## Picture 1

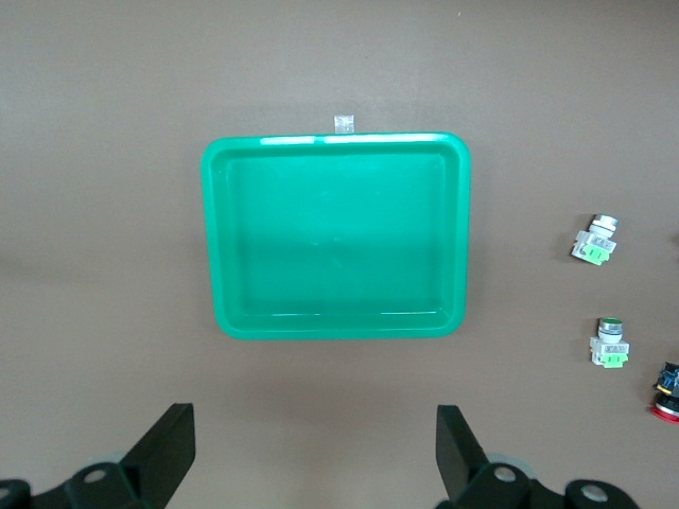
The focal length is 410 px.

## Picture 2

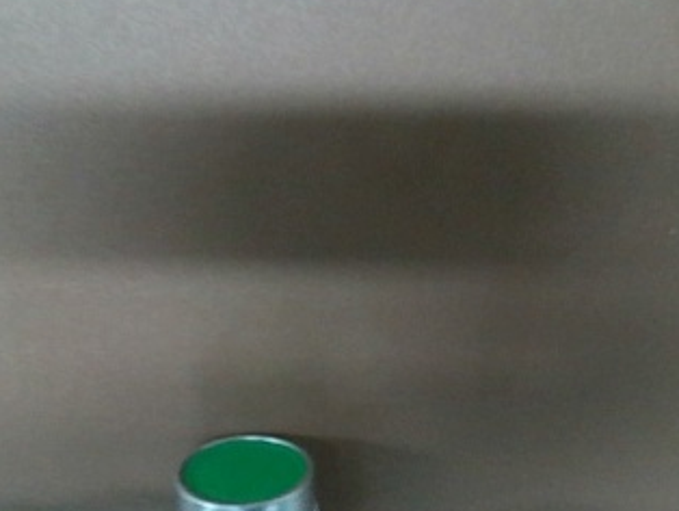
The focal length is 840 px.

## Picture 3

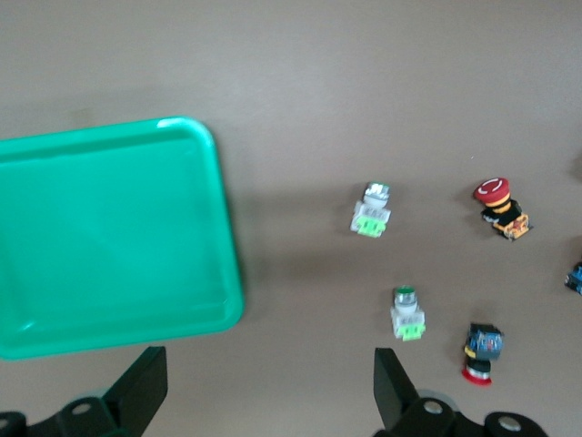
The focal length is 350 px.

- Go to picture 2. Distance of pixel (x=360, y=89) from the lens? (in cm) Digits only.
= 15.4
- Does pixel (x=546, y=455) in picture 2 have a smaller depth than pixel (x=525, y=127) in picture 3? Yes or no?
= Yes
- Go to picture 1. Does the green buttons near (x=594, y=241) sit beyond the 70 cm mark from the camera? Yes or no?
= No
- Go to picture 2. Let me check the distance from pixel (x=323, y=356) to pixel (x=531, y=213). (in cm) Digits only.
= 4.9
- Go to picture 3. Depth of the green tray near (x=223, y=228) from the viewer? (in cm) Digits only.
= 41.1
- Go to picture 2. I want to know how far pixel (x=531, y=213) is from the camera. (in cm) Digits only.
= 16.3
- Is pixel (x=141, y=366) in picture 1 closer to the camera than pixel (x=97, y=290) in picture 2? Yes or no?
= No
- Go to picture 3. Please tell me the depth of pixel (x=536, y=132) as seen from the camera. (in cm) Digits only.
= 43.0
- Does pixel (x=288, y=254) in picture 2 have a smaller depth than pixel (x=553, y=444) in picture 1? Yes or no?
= Yes
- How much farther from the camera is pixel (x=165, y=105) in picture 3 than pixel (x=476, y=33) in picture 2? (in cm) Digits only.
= 25.7
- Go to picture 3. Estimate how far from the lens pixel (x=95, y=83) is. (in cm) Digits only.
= 40.2
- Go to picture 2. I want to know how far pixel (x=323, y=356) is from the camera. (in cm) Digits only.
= 16.9
